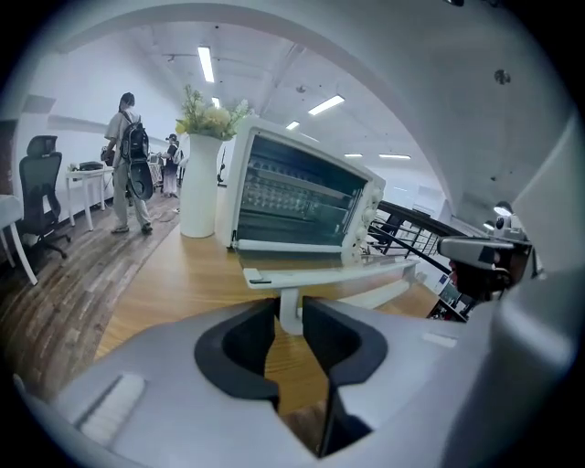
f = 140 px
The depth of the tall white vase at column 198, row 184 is 10.7in.
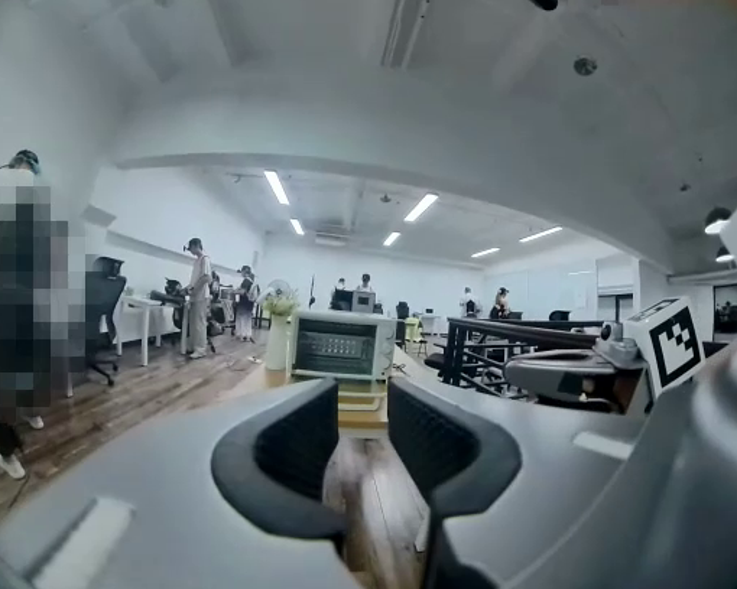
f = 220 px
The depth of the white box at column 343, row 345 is 34.3in.
